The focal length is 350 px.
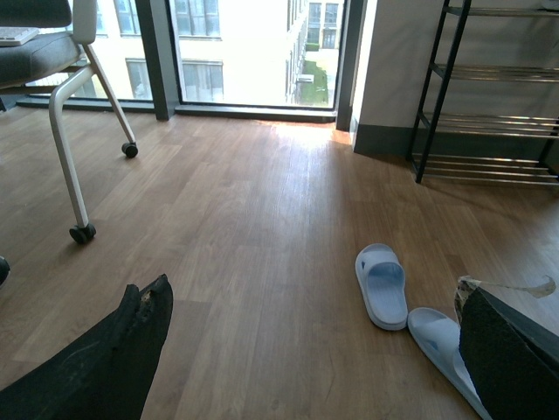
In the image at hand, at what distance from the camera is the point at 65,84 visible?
32.74 inches

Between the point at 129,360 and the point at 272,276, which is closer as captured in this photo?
the point at 129,360

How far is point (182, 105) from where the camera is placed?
70.39 inches

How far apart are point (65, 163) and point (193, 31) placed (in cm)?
110.4

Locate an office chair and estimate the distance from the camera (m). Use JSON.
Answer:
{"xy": [65, 53], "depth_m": 0.842}

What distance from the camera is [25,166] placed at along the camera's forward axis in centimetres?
124.9

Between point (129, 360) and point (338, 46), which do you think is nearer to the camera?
point (129, 360)

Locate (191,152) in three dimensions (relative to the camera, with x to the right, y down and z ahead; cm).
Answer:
(-34.2, -24.5, 136.7)

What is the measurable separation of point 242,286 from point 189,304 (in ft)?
0.387

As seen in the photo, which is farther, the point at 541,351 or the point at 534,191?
the point at 534,191

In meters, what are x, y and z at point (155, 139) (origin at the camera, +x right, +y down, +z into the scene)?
(-0.522, -0.321, 1.475)

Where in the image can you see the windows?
(252,45)

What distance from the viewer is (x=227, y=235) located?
3.034 ft

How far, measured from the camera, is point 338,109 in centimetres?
153.5

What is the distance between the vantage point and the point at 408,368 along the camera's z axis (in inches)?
24.48

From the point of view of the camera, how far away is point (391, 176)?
121.5cm

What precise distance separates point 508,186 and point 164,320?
4.390 feet

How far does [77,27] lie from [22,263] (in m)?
0.605

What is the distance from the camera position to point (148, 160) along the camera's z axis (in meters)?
1.304
